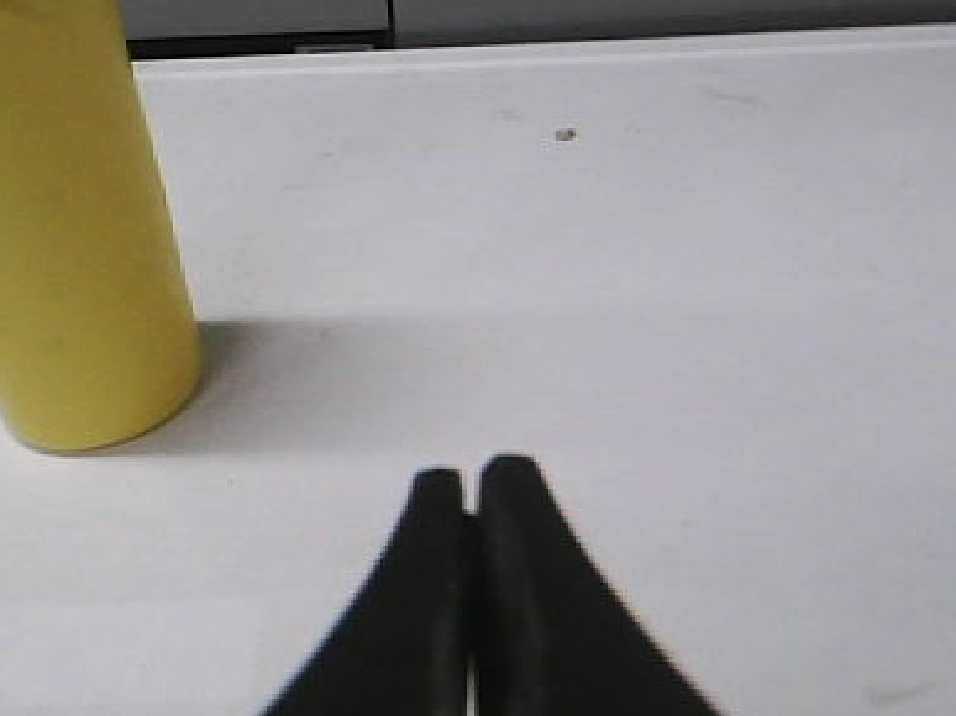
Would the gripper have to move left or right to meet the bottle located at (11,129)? left
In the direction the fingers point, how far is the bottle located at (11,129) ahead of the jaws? around 189 mm
